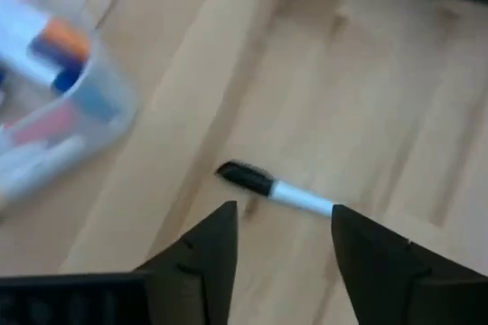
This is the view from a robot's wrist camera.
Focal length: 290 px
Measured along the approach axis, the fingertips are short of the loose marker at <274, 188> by 7.7 cm.
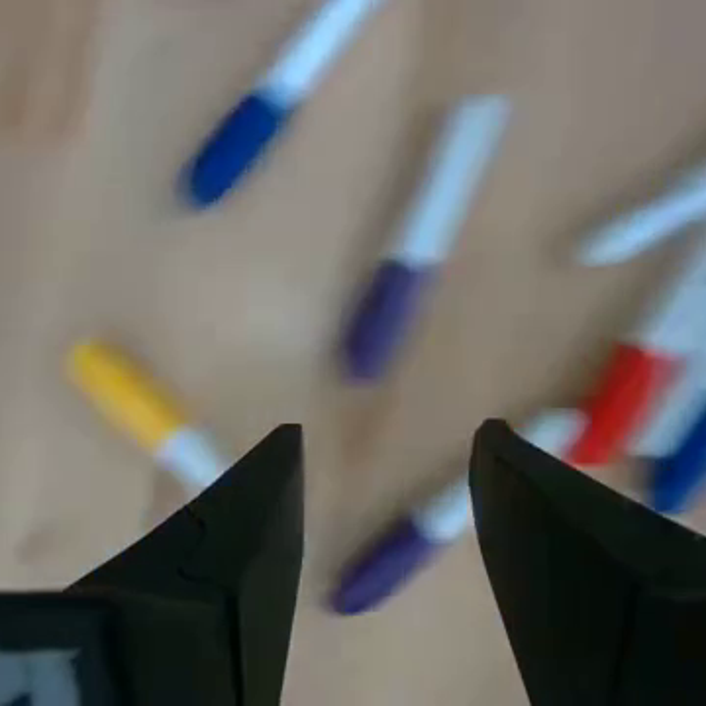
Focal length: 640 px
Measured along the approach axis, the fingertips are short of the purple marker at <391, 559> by 5.4 cm.
